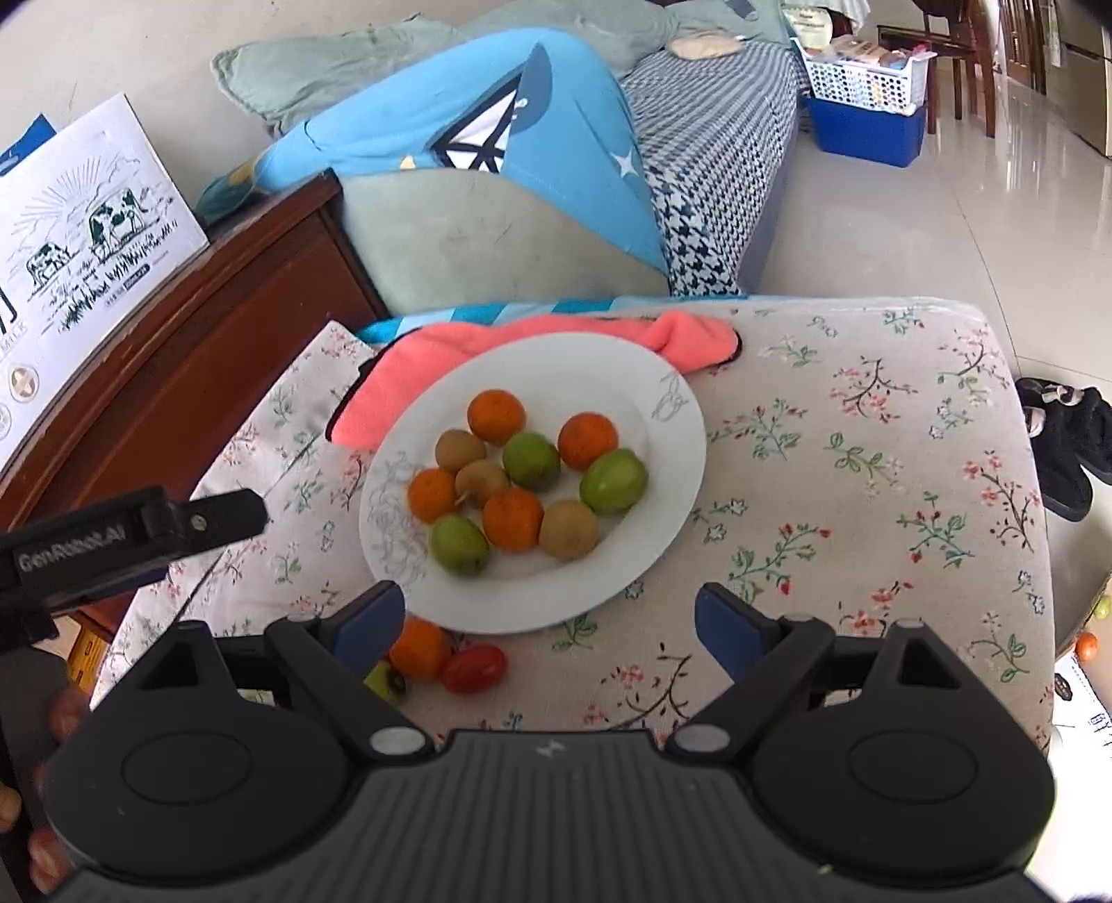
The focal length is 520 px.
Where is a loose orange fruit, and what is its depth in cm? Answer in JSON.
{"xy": [419, 650], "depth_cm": 21.9}
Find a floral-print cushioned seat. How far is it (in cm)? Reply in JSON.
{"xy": [869, 445], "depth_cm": 23.8}
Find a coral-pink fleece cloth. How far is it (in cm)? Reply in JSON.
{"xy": [696, 337], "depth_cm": 30.9}
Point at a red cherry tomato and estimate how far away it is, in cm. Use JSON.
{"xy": [475, 667], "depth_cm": 21.1}
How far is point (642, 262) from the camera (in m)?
0.398
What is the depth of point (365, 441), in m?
0.355
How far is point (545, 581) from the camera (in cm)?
23.9
